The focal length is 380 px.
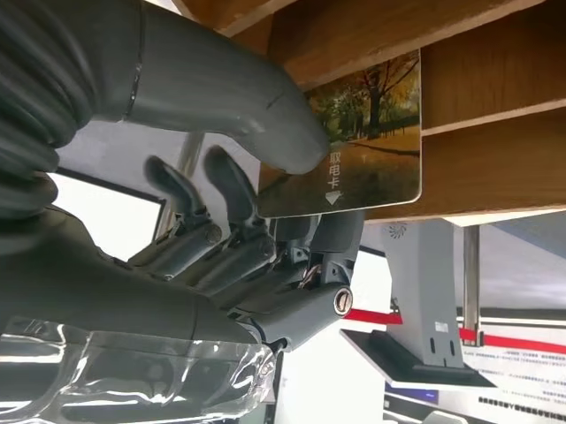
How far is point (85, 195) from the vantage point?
287.4 cm

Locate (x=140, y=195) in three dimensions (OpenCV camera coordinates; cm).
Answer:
(-108.9, -12.5, 304.8)

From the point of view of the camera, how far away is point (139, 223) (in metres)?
2.984

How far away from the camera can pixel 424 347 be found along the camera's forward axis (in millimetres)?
1181

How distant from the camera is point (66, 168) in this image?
285.0cm

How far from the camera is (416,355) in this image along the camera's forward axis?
1184 mm

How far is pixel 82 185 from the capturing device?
2.882 metres

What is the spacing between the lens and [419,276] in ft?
4.153

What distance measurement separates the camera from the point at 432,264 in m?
1.310
